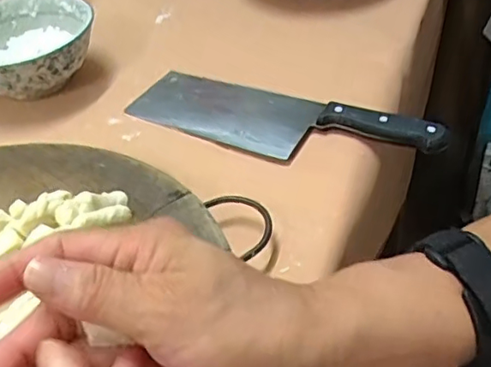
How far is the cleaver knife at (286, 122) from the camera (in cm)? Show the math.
Edge pixels: (136, 97), (433, 152)
Real size across the view ≈ 26.6 cm
Apparent size = √((433 − 136)² + (152 − 97)²) = 302 px
Focal length ≈ 570 px
Depth = focal length × real size / apparent size = 570 × 26.6 / 302 = 50.2 cm
